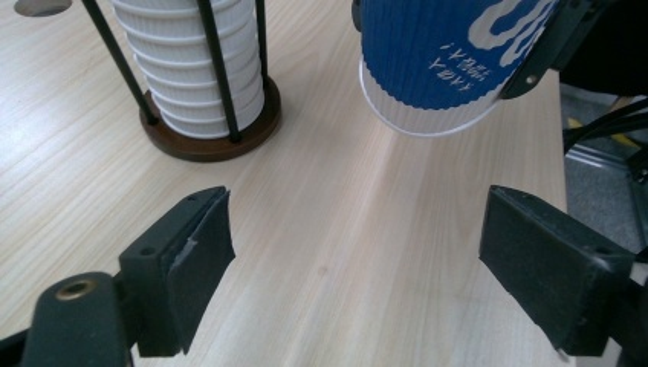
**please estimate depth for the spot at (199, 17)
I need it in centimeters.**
17.0 cm

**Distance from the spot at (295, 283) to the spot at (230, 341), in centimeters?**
4.7 cm

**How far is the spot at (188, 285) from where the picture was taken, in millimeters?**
73 mm

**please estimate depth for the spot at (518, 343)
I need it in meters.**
0.189 m

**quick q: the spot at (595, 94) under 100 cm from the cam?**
No

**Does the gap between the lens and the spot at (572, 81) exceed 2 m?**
No

